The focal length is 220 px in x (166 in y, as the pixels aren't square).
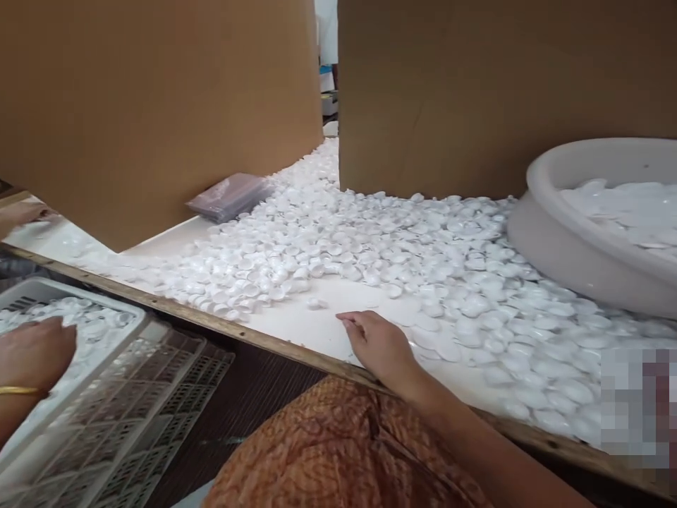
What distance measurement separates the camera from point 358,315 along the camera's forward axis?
32.7 cm

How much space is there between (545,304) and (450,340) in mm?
164

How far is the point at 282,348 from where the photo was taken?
0.32m

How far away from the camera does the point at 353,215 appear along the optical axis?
520 millimetres

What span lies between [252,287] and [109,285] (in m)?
0.30

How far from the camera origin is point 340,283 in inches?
17.22

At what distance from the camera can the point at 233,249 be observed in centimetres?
47.1

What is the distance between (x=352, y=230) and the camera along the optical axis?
19.95 inches

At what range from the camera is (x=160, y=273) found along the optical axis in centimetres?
41.9

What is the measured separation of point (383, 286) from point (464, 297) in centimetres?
12.4

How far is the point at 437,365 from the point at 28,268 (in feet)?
4.07

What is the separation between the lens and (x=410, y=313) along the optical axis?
400 mm

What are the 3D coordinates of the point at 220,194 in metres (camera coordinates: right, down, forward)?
(-0.310, -0.207, 0.537)

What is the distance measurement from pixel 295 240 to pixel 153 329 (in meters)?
0.44

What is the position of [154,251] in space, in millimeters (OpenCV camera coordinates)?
(-439, -7, 461)

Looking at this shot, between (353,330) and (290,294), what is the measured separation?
153mm

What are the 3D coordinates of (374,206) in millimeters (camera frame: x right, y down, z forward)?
(86, -158, 585)

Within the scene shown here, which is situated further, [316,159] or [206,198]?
[316,159]

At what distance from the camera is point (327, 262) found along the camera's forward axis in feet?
1.48
